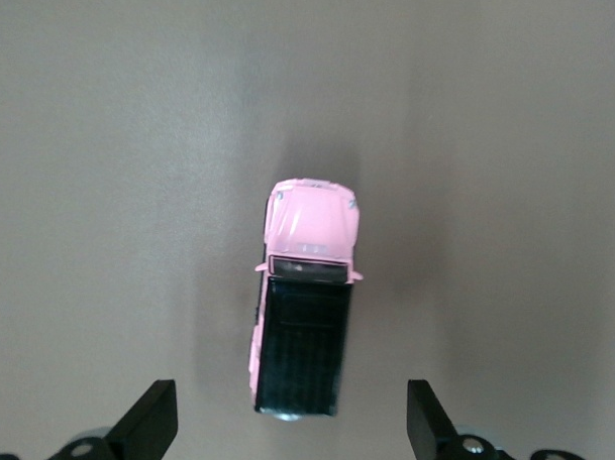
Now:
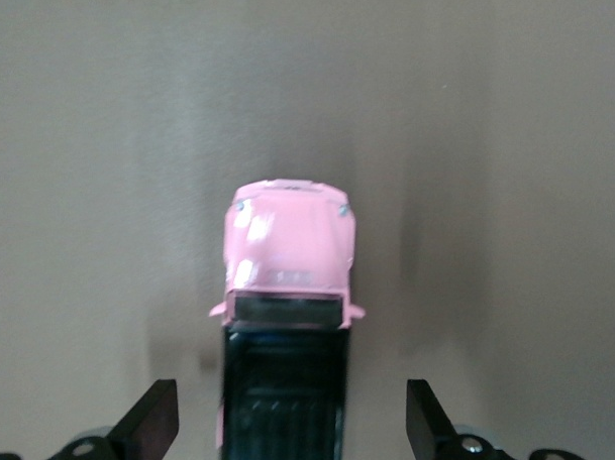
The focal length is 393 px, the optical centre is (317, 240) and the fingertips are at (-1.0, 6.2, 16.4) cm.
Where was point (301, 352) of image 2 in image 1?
[317, 298]
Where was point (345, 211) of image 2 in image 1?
[353, 205]
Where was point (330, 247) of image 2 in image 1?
[341, 230]
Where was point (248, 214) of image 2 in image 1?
[285, 202]
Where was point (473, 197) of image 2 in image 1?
[444, 199]
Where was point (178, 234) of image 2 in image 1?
[225, 214]
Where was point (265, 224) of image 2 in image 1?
[296, 210]
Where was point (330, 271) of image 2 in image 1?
[340, 247]
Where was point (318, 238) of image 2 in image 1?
[333, 223]
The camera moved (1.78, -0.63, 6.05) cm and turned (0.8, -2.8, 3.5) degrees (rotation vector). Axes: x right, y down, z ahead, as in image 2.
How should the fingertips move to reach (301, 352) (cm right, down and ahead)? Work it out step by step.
Same point in image 1: (317, 298)
Lens distortion: small
With the camera's turn undone = (317, 298) rotated by (-0.8, 2.8, -3.5) degrees = (340, 303)
Disparity in y = 303 − 352 = -49 px
Pixels from centre = 303 − 240 = 63 px
Depth = (focal length × move down − pixels from centre × move ahead) ÷ disparity = (393 × (-0.63) − 63 × 6.05) ÷ (-49) = (-247.59 − 381.15) ÷ (-49) = -628.74 ÷ (-49) = 12.8 cm
Right of the camera = (x − centre x) × depth ÷ focal length = (301 − 317) × 12.8 ÷ 393 = -0.5 cm
Down from the camera = (y − centre y) × depth ÷ focal length = (352 − 240) × 12.8 ÷ 393 = 3.6 cm
From the fingertips = (right, down, depth) − fingertips = (-0.5, 3.6, 12.8) − (-1.0, 6.2, 16.4) = (0.5, -2.6, -3.6) cm
Would the fingertips close on that exact spot? no
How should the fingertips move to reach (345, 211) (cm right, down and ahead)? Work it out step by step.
Same point in image 1: (353, 205)
Lens distortion: small
With the camera's turn undone = (353, 205) rotated by (-0.8, 2.8, -3.5) degrees = (370, 208)
Disparity in x = 370 − 345 = 25 px
Pixels from centre = 370 − 317 = 53 px
Depth = (focal length × move right − pixels from centre × move ahead) ÷ disparity = (393 × 1.78 − 53 × 6.05) ÷ 25 = (699.54 − 320.65) ÷ 25 = 378.89 ÷ 25 = 15.2 cm
Right of the camera = (x − centre x) × depth ÷ focal length = (345 − 317) × 15.2 ÷ 393 = 1.1 cm
Down from the camera = (y − centre y) × depth ÷ focal length = (211 − 240) × 15.2 ÷ 393 = -1.1 cm
From the fingertips = (right, down, depth) − fingertips = (1.1, -1.1, 15.2) − (-1.0, 6.2, 16.4) = (2.1, -7.3, -1.2) cm
Would the fingertips close on that exact spot? no
